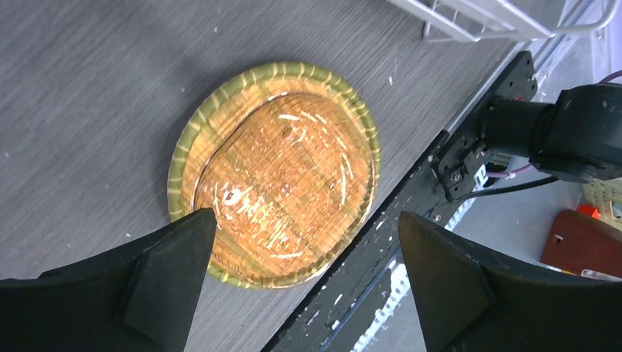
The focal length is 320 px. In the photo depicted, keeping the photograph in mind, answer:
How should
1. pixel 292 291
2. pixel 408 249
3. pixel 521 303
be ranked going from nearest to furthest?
1. pixel 521 303
2. pixel 408 249
3. pixel 292 291

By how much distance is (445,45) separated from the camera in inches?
12.67

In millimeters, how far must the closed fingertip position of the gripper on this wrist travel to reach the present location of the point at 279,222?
113

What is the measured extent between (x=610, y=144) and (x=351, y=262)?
0.254m

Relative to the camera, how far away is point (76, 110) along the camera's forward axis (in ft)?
0.588

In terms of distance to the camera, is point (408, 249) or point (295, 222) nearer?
point (408, 249)

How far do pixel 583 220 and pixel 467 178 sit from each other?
0.368 m

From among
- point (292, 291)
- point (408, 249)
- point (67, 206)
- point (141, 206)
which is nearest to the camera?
point (408, 249)

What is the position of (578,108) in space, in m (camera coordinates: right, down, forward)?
(0.246, -0.063, 0.289)

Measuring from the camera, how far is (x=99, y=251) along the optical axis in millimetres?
206

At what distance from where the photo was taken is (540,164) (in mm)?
319

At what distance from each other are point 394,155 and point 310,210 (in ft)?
0.374

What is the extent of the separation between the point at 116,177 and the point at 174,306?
13.0cm

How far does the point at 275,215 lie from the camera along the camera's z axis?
0.256m

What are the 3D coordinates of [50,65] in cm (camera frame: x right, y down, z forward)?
(-14.0, -6.0, 16.8)

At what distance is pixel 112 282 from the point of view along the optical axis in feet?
0.236

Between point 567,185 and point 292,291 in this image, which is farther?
point 567,185

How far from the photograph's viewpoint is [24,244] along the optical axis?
0.184 m

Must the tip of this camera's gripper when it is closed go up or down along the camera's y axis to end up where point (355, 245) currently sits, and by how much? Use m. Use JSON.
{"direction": "down", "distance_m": 0.054}

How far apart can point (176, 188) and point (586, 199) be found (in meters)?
0.780

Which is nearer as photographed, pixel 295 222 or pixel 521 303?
pixel 521 303

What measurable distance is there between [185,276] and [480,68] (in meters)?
0.381

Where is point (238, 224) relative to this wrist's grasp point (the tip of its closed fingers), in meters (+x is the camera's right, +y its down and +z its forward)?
(-0.051, 0.017, 0.087)

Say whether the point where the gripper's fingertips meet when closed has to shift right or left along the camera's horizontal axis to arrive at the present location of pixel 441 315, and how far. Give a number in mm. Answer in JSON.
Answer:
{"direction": "right", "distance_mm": 45}

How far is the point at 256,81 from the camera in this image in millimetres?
207

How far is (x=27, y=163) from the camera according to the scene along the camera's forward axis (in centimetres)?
17.4

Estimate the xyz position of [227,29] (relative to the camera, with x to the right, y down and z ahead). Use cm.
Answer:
(-5.6, -9.8, 20.9)
